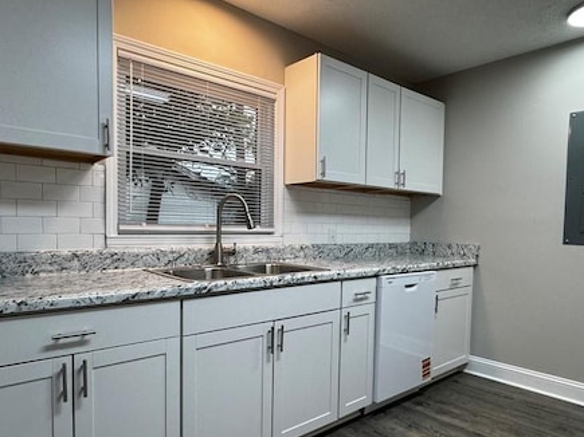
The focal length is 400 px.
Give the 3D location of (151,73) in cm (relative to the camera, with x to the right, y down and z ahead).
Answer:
(-74, -76, 220)

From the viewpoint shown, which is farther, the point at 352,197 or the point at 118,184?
the point at 352,197

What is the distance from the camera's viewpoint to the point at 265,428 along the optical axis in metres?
1.83

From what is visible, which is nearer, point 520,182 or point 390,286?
point 390,286

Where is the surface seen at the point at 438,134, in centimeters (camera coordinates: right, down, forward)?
(124, -70, 343)

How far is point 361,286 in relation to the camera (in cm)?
226

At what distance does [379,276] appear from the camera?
7.75 ft

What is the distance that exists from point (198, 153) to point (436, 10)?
5.49 ft

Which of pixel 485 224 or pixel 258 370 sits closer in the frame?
pixel 258 370

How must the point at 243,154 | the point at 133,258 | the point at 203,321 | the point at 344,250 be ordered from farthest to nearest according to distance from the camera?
the point at 344,250, the point at 243,154, the point at 133,258, the point at 203,321

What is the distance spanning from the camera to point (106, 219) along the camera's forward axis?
2.01 m

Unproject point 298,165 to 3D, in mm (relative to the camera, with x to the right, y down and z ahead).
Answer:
(46, -341, 2668)

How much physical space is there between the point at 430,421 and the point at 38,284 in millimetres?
2209

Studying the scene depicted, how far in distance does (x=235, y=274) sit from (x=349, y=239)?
1.25 m

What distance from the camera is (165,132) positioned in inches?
89.0

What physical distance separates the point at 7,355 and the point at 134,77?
1477 mm

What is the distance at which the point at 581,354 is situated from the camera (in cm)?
264

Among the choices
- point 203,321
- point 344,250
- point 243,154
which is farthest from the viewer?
point 344,250

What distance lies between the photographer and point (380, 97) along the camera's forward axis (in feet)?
9.67

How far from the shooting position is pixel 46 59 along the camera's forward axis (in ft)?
5.15

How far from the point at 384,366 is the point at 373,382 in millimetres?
116

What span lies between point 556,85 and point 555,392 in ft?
7.13

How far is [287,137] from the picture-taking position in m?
2.75
